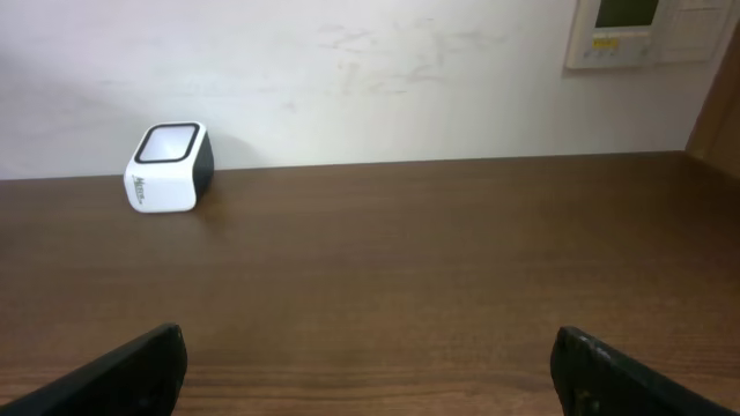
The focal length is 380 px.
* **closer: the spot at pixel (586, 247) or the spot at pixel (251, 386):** the spot at pixel (251, 386)
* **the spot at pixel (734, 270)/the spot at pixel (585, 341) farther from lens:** the spot at pixel (734, 270)
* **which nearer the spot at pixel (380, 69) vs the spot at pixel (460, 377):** the spot at pixel (460, 377)
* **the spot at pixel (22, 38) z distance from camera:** 52.5 cm
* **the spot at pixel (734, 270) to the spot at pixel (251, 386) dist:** 46.8 cm
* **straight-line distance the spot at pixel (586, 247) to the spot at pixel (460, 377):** 23.5 cm
